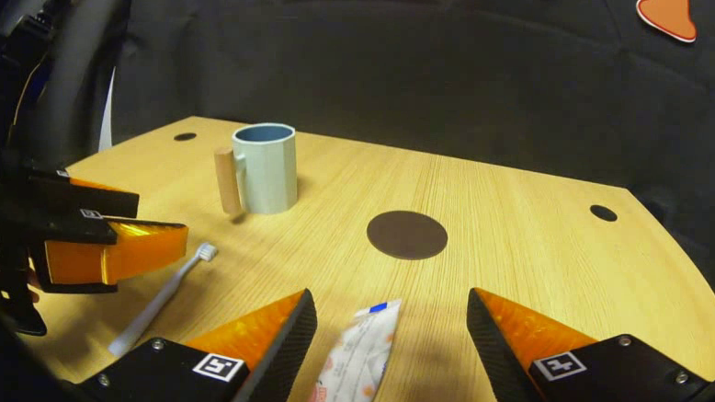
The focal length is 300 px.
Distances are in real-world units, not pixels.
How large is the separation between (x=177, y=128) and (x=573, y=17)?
82.0 centimetres

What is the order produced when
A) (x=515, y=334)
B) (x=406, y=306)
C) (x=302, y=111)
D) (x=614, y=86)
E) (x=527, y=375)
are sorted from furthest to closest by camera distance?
1. (x=302, y=111)
2. (x=614, y=86)
3. (x=406, y=306)
4. (x=515, y=334)
5. (x=527, y=375)

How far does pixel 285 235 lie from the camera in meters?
0.29

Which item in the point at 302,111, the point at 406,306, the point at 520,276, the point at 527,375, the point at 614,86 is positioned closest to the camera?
the point at 527,375

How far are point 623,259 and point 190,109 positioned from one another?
0.96 m

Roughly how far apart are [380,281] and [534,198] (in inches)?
11.09

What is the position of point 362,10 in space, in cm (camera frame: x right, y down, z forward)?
(-0.1, -35.4, 39.5)

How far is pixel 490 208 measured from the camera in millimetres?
350

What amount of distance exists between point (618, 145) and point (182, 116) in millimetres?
997

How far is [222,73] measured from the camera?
0.58 metres

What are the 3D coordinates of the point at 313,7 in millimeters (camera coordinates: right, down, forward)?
(-91, -387, 421)

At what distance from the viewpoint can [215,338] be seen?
0.10 m

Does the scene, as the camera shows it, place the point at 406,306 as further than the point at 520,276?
No

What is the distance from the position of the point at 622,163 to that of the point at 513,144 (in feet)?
0.74

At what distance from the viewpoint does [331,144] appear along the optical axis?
52.0 cm

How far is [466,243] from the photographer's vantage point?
0.29m

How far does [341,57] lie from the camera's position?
18.31 inches

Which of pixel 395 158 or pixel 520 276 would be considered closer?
pixel 520 276

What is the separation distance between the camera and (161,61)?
0.57 metres

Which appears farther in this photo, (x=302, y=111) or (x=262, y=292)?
(x=302, y=111)

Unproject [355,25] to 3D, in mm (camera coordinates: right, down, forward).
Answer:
(-12, -333, 418)

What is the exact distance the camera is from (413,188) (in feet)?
1.28

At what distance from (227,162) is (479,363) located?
0.27 m
